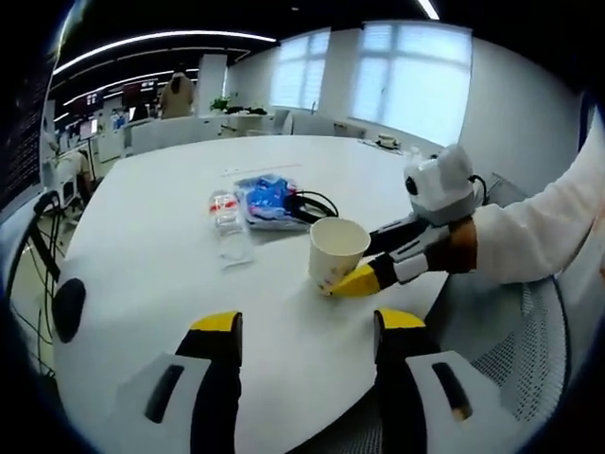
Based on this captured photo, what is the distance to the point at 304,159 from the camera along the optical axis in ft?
2.49

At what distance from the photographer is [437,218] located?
6.58 inches

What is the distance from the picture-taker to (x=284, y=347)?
17.7 cm

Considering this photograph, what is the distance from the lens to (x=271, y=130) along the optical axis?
8.404 ft

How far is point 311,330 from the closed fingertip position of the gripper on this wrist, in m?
0.10

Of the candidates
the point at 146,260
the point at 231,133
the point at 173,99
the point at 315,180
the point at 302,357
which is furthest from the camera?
the point at 231,133

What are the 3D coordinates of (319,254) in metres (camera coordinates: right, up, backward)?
(0.011, -0.031, -0.204)

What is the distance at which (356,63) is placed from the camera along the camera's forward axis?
7.351 ft

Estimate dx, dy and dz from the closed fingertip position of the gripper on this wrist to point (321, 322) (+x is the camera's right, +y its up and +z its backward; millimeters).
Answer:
(19, -61, -85)

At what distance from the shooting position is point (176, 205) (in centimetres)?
36.5

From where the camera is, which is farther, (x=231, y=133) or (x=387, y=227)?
(x=231, y=133)

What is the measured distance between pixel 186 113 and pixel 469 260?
9.569 ft

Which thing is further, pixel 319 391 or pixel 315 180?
pixel 315 180

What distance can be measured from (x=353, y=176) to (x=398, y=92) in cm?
232.3

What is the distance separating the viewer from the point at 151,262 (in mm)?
230

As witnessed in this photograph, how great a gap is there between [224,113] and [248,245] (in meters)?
3.66

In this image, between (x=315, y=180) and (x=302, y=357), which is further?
(x=315, y=180)

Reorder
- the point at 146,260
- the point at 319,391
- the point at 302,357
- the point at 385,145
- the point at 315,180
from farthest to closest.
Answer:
the point at 385,145, the point at 315,180, the point at 146,260, the point at 302,357, the point at 319,391

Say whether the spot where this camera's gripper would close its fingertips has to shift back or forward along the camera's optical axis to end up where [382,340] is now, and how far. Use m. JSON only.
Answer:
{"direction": "back", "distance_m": 0.053}

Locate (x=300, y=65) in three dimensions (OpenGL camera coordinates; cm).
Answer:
(-15.3, 314.7, -302.6)

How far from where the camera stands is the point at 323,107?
9.783 ft

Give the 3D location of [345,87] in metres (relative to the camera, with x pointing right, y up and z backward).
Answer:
(0.590, 2.152, -2.554)

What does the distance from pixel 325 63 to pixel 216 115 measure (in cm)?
206.1

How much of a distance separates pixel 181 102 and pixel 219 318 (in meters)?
2.84

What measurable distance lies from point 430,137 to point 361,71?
1443mm

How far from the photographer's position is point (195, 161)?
0.63 metres

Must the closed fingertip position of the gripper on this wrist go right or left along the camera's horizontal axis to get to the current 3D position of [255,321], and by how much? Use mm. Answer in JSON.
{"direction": "left", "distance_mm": 55}
